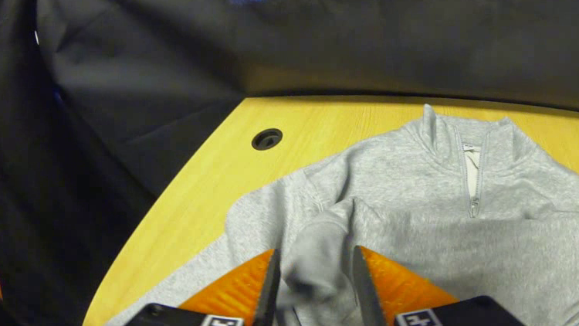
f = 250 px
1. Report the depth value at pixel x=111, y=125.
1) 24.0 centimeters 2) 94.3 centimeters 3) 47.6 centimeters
3)
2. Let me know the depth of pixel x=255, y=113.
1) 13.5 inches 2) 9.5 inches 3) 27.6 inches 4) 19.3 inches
4)
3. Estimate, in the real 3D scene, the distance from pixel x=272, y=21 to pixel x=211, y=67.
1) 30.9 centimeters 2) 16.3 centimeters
2)
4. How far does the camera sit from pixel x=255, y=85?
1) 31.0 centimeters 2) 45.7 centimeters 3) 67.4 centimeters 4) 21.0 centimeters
2)
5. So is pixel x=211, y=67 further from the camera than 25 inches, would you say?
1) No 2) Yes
1)
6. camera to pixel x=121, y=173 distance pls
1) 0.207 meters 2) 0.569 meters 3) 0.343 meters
2)
